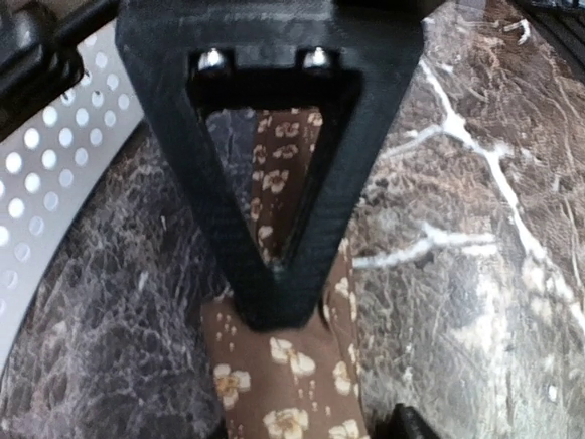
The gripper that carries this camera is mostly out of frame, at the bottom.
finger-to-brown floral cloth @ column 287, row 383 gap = 2.8 cm
